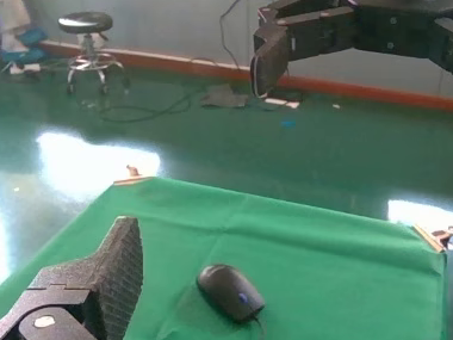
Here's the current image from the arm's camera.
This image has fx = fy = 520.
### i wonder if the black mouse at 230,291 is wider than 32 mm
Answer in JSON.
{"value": true}

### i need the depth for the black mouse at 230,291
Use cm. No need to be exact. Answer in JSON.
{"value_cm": 66}

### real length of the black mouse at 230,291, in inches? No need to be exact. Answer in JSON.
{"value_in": 4}

